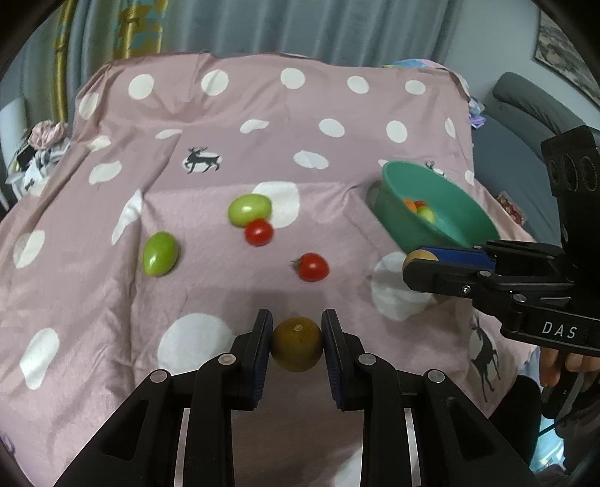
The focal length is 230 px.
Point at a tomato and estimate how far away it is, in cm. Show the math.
Location: (311, 266)
Edge pixels: (298, 274), (325, 260)
Size in the image = √((325 - 298)² + (274 - 260)²) = 30 px
Physical size ≈ 2.9 cm
Depth = focal length · physical size / size in the image = 230 · 2.9 / 30 = 22.2 cm
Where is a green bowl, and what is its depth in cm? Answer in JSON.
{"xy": [463, 224], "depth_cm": 32.0}
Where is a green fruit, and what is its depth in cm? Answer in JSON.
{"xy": [161, 251], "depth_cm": 18.3}
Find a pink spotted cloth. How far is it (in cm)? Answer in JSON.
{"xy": [305, 134], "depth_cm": 48.3}
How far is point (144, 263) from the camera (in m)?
0.176
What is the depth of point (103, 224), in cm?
21.4
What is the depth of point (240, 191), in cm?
26.6
